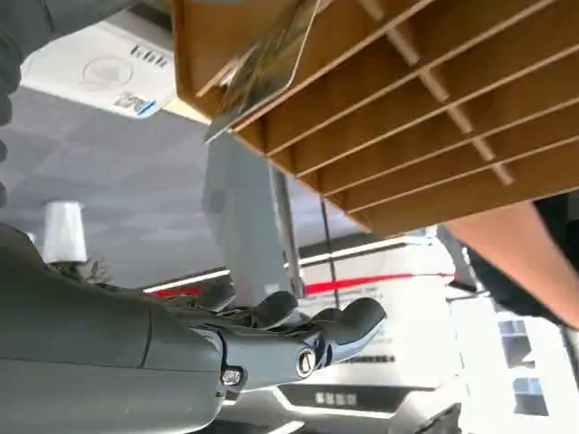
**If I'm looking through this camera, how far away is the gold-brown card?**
about 6.0in

